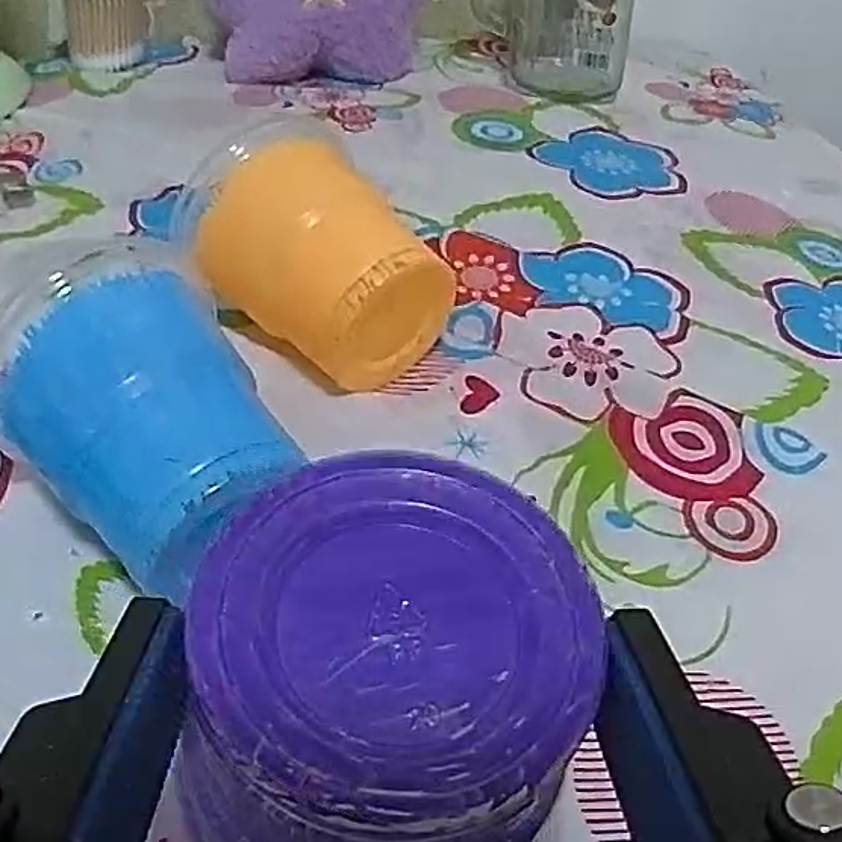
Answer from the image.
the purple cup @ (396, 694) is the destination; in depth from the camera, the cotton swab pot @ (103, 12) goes closer
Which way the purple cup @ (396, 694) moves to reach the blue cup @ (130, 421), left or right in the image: left.
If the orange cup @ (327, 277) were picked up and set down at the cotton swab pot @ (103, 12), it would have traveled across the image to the left.
